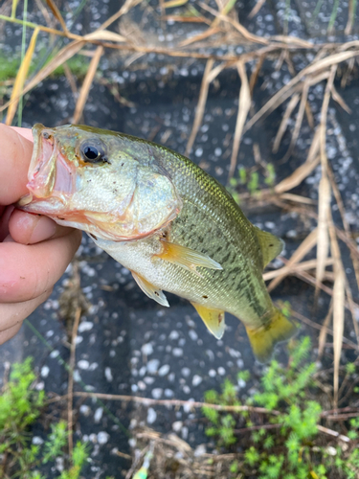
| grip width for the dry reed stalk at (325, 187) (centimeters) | 1 |
